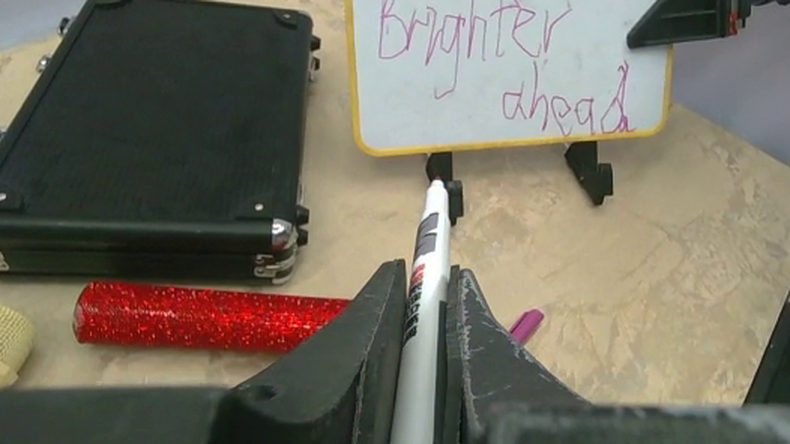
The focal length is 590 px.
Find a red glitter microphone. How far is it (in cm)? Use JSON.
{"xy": [114, 312], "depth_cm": 36.1}
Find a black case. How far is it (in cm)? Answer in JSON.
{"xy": [144, 162], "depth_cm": 41.3}
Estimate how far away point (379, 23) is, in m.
0.469
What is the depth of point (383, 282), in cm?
12.7
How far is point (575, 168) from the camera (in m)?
0.582
